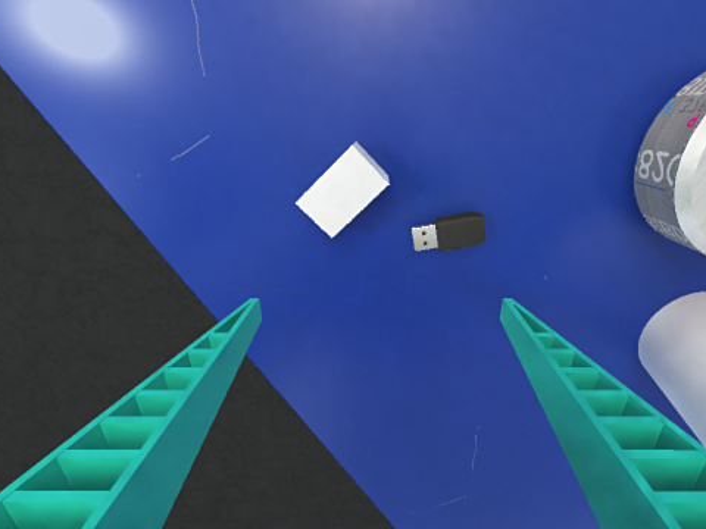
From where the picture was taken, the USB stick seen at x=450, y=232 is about 7.1 in away.
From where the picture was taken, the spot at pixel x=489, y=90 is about 6.4 in away.
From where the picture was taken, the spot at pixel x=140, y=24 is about 6.6 in away.
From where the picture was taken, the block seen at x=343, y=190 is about 6.4 in away.
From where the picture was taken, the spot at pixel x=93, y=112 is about 7.2 in away.
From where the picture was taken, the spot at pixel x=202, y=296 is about 8.5 in away.
